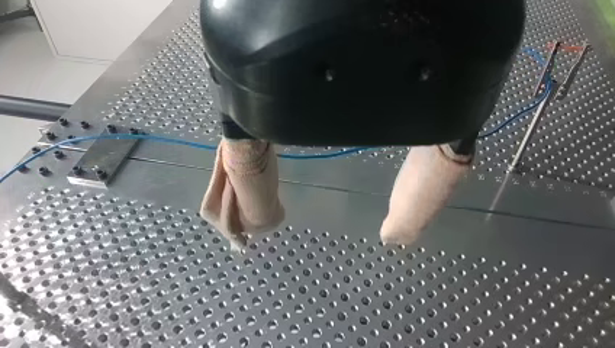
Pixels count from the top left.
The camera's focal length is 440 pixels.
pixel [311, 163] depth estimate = 0.544 m
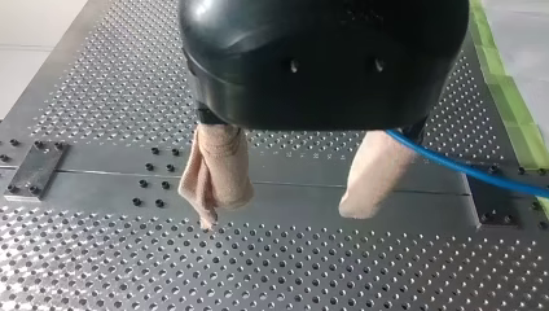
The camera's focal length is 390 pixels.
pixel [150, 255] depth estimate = 0.477 m
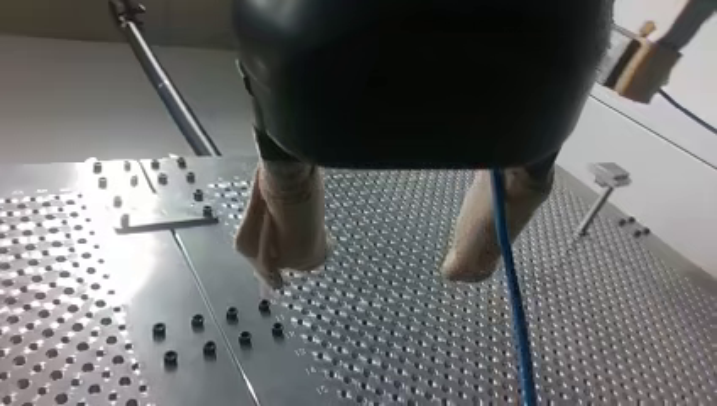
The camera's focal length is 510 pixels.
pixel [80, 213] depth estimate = 0.494 m
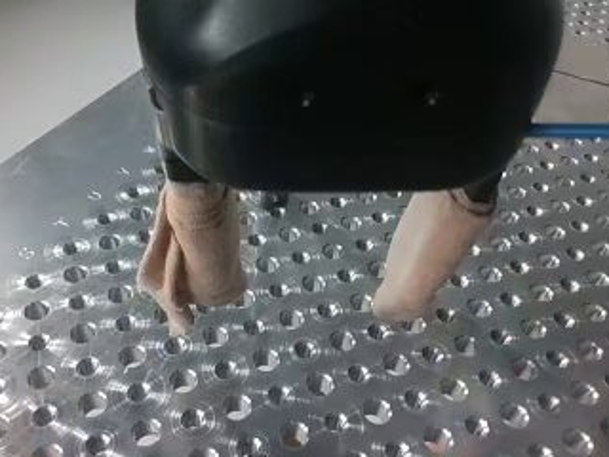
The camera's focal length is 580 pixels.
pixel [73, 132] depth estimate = 0.281 m
